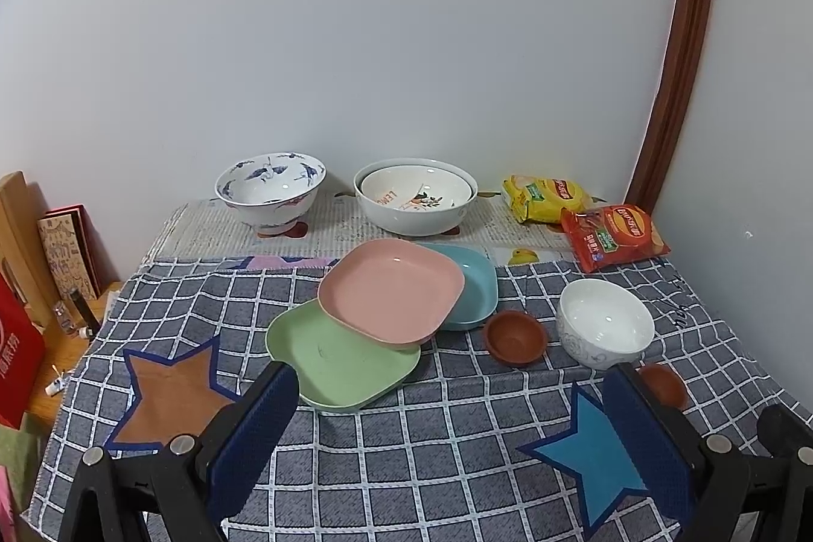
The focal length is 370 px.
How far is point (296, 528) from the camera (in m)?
0.221
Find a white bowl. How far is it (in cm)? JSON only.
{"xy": [603, 324], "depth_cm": 43.9}
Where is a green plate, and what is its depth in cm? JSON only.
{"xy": [344, 370], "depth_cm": 35.4}
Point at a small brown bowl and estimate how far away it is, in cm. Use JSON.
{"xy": [516, 337], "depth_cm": 42.0}
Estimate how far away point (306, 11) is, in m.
0.464
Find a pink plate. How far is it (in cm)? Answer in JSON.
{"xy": [392, 291], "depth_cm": 41.4}
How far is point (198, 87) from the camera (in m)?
0.480
